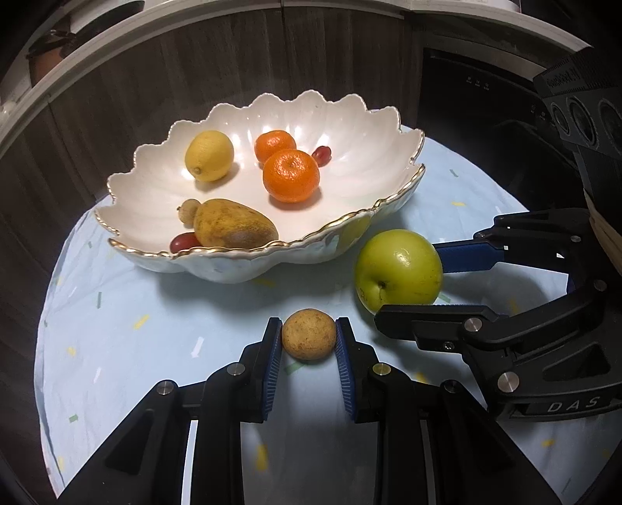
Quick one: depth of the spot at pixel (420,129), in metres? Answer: 0.613 m
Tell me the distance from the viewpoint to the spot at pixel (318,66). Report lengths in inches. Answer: 17.3 in
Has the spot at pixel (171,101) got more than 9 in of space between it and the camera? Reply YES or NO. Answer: YES
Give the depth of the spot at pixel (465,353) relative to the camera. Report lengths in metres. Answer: 0.069 m
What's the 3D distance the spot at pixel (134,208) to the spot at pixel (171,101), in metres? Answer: 0.405 m
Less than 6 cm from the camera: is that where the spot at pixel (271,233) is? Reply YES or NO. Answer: NO
